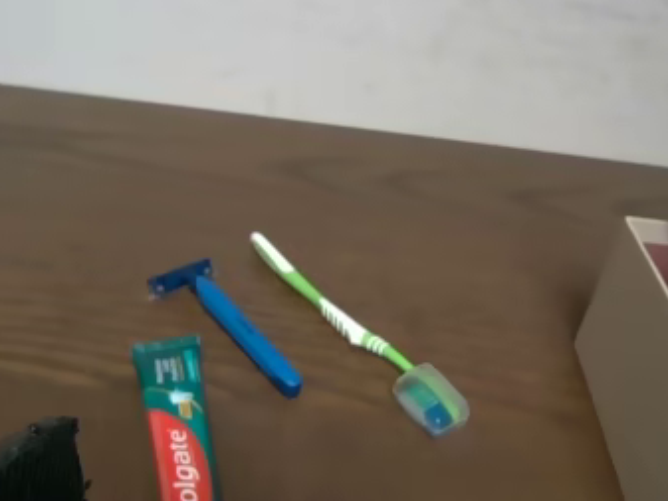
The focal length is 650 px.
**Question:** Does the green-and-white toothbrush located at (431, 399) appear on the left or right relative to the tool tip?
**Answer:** right

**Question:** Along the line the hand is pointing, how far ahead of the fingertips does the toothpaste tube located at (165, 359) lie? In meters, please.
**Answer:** 0.185 m

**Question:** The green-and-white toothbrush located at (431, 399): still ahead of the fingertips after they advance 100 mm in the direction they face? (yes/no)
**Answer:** yes

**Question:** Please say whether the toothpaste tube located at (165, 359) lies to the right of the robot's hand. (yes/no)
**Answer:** no

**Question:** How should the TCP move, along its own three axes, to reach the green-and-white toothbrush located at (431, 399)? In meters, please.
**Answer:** right 0.027 m / down 0.147 m / forward 0.176 m

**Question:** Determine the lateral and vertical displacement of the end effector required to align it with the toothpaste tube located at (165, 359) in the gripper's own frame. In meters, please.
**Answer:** left 0.105 m / down 0.131 m

